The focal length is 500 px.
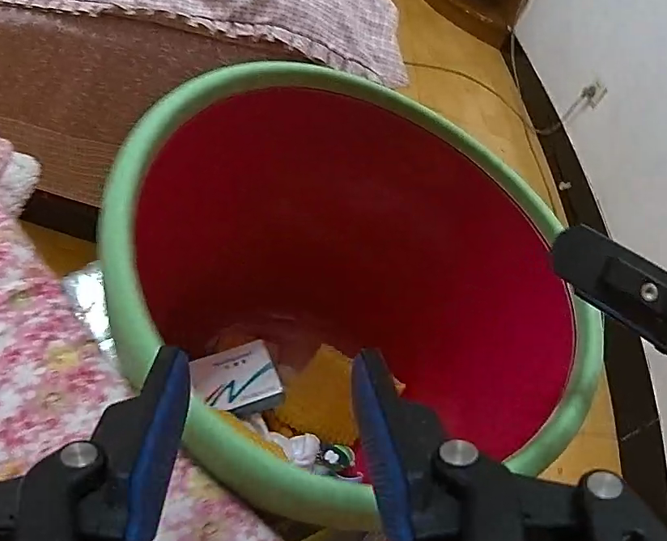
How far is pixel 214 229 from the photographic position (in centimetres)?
29.7

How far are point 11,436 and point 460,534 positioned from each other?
0.472 feet

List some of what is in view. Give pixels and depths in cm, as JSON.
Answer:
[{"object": "red bin", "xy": [348, 216], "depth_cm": 34.0}, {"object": "white box", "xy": [238, 374], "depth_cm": 34.8}]

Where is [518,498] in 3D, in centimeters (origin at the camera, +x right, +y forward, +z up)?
(3.0, 6.9, -3.6)

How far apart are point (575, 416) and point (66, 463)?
0.19 m

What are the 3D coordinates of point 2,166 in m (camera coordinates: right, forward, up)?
(-0.249, 0.310, 0.076)

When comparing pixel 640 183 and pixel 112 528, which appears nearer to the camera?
pixel 112 528

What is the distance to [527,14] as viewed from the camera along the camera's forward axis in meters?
1.84

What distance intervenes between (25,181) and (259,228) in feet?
0.63

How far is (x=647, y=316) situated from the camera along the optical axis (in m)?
0.13

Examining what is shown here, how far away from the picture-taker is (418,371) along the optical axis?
0.37 meters

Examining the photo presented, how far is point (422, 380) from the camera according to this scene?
0.36 m

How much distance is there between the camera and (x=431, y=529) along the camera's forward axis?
0.228ft

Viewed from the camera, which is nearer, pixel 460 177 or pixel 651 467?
pixel 460 177

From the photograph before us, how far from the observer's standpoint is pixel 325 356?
37.8 centimetres

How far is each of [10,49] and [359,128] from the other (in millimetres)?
507

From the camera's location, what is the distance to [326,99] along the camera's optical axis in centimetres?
28.3
